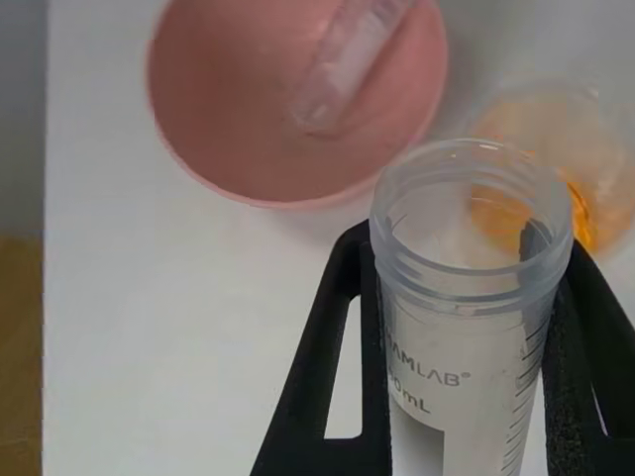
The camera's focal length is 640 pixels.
> Need depth of the spot at pixel x=282, y=65 from the camera. [mm] Answer in JSON.
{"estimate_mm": 389}
> Please report the distance between the lens and the spot at pixel x=33, y=445. [mm] Answer in JSON.
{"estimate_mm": 1184}
> Is the spot at pixel x=69, y=250 in excess of 230 mm from the lens? Answer in JSON.
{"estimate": true}
> quick q: the spot at pixel x=271, y=177 under 700 mm from the cam? Answer in JSON.
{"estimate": true}
